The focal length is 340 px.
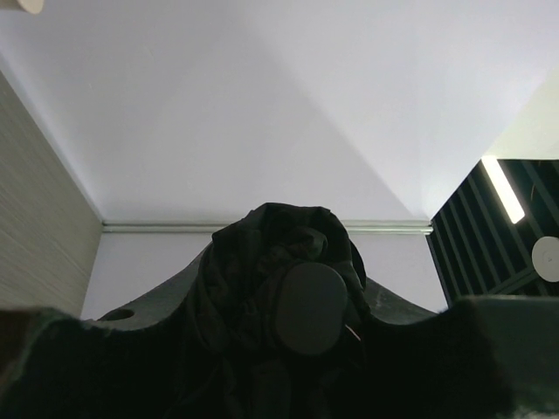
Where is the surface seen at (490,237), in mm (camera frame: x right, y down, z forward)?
(1378, 174, 2229)

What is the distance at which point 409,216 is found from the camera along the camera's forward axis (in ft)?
3.248

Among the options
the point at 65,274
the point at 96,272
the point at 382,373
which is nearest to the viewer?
the point at 382,373

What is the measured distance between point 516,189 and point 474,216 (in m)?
0.342

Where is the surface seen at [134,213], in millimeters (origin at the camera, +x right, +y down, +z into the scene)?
(-394, 6, 919)

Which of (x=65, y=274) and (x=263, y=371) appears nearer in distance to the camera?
(x=263, y=371)

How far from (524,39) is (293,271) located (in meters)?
0.706

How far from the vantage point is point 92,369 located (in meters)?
0.043

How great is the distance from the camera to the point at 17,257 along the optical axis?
549mm

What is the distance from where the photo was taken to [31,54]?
54.0 centimetres

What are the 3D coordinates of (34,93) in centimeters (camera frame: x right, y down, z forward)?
(-43.0, -20.5, 59.2)

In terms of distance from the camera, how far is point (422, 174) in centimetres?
84.3

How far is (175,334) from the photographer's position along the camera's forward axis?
7.1 cm

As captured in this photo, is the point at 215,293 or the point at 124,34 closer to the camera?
the point at 215,293

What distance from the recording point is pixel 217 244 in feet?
0.318

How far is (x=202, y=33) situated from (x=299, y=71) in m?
0.172

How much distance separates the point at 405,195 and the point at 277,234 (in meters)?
0.878

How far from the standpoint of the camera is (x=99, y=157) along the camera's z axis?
0.737m

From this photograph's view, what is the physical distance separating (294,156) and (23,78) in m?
0.518

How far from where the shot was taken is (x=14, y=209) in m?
0.540

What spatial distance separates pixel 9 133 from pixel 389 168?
744 mm

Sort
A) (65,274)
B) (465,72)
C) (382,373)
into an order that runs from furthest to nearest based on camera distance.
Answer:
(65,274), (465,72), (382,373)

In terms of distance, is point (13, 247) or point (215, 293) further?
point (13, 247)
